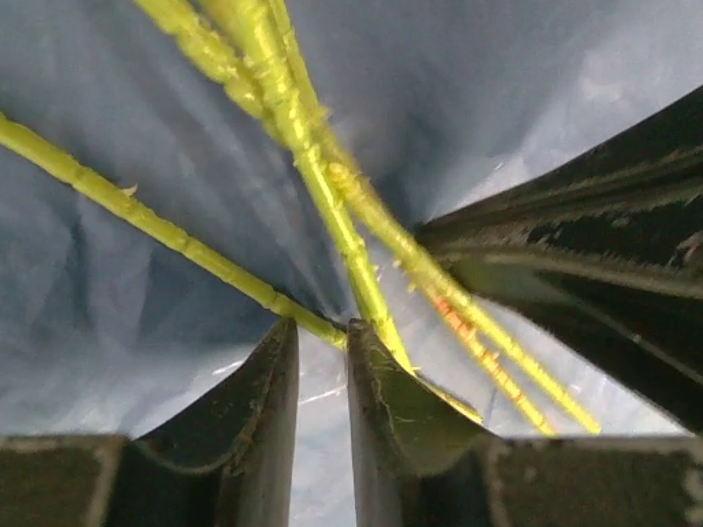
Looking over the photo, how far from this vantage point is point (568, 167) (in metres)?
0.12

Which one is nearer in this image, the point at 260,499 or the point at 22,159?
the point at 260,499

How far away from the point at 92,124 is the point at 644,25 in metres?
0.15

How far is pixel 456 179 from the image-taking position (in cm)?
15.5

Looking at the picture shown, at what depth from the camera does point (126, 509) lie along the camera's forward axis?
35 mm

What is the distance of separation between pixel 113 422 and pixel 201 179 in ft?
0.21

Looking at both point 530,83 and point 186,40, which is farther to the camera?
point 530,83

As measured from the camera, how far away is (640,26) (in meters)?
0.16

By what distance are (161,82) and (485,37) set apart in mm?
77

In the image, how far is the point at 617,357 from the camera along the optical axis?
131 mm

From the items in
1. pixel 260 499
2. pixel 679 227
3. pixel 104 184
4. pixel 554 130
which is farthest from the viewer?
pixel 554 130

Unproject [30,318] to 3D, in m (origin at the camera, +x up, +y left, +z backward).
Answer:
(-0.011, 0.066, -0.118)

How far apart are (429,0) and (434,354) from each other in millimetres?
100

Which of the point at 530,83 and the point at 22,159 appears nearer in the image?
the point at 22,159

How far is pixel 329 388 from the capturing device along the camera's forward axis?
6.58 inches

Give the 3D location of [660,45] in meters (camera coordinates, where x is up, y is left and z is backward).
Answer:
(0.063, -0.088, -0.170)

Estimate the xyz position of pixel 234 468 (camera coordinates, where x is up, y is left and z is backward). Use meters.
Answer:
(-0.020, 0.011, -0.056)

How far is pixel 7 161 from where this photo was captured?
0.339ft

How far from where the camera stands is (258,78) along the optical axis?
0.11 m

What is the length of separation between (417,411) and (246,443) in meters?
0.03

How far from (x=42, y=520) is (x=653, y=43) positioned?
0.19m

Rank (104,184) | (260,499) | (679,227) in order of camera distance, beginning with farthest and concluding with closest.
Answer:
1. (104,184)
2. (679,227)
3. (260,499)

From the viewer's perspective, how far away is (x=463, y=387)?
0.20m
